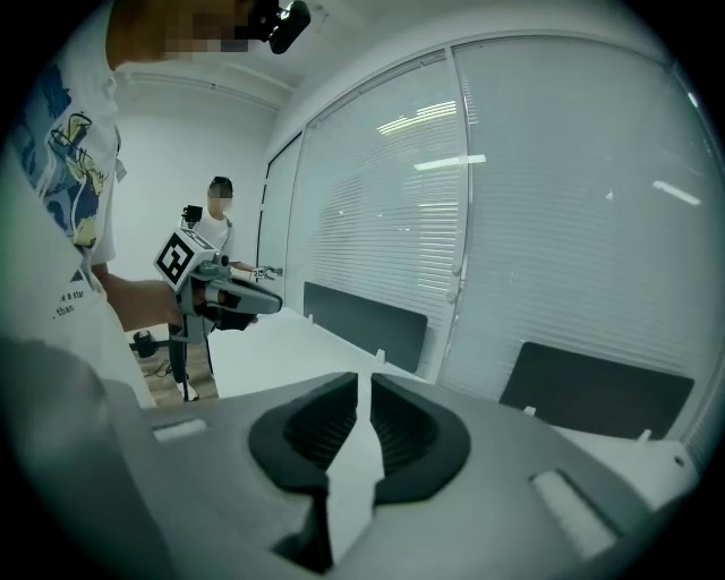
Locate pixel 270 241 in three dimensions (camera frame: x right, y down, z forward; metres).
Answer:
(-0.965, -0.508, 1.609)

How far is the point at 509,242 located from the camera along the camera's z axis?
0.413 metres

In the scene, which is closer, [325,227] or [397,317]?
[397,317]

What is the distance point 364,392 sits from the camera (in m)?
0.510

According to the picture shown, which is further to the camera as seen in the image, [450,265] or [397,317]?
[397,317]

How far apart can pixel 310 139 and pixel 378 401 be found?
1680mm

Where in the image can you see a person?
[214, 227]

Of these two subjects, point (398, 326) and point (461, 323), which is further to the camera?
point (398, 326)

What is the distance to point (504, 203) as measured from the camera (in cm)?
40.5

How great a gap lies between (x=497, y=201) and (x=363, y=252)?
0.566 meters

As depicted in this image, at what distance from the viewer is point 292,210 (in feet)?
4.051

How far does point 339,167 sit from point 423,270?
793 millimetres

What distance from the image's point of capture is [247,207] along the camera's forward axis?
184.8cm

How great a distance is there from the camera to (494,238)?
0.441 m

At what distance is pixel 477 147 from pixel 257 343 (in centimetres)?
118.3

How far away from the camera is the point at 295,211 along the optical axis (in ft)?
3.965

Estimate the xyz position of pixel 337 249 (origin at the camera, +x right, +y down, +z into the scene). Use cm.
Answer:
(-14.2, -22.1, 90.0)

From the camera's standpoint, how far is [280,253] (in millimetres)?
1415
